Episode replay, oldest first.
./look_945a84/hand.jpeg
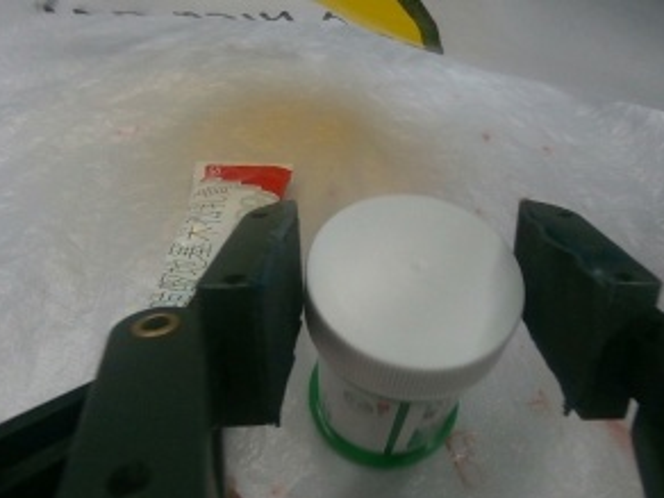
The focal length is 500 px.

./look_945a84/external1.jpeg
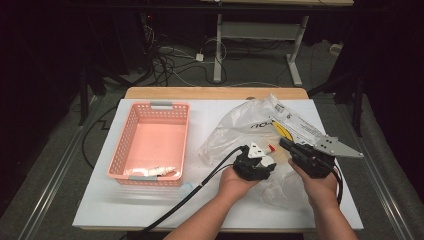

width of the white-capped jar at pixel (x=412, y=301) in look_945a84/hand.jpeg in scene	32 mm
